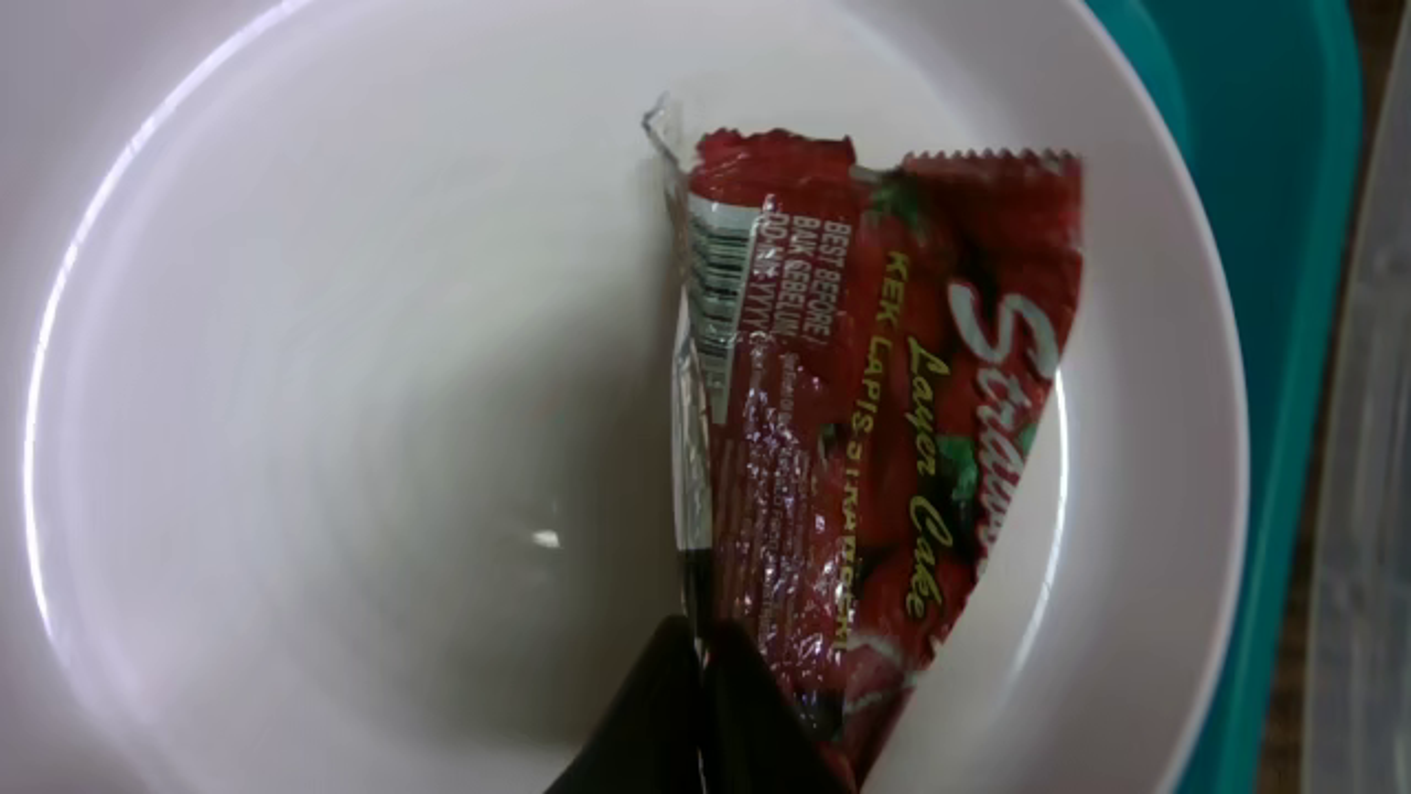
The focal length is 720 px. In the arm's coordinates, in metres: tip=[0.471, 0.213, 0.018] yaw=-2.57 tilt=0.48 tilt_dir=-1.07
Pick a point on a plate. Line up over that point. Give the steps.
Plate: at (340, 305)
Where the gripper would land: (693, 624)
Gap right in the image ≈ -0.055 m
Gap up in the image ≈ 0.049 m
Image right, in the arm's axes = (cos(yaw), sin(yaw)) = (cos(-2.57), sin(-2.57)) = (-0.841, -0.541)
Image up, in the arm's axes = (-sin(yaw), cos(yaw)) = (0.541, -0.841)
Move = gap right · image right + gap up · image up = -0.055 · (-0.841, -0.541) + 0.049 · (0.541, -0.841) = (0.073, -0.011) m
Goal = tip + move = (0.471, 0.213) + (0.073, -0.011) = (0.544, 0.202) m
Length of the move = √(0.073² + (-0.011)²) = 0.074 m
Already lined up (within 0.02 m)? 0.074 ≥ 0.02, so no
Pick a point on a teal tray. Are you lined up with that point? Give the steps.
Teal tray: at (1246, 62)
Where the gripper would land: (693, 624)
Gap right in the image ≈ 0.089 m
Gap up in the image ≈ 0.090 m
Image right, in the arm's axes = (cos(yaw), sin(yaw)) = (cos(-2.57), sin(-2.57)) = (-0.841, -0.541)
Image up, in the arm's axes = (-sin(yaw), cos(yaw)) = (0.541, -0.841)
Move = gap right · image right + gap up · image up = 0.089 · (-0.841, -0.541) + 0.090 · (0.541, -0.841) = (-0.026, -0.124) m
Goal = tip + move = (0.471, 0.213) + (-0.026, -0.124) = (0.445, 0.089) m
Length of the move = √((-0.026)² + (-0.124)²) = 0.127 m
Lined up (within 0.02 m)? 0.127 ≥ 0.02, so no
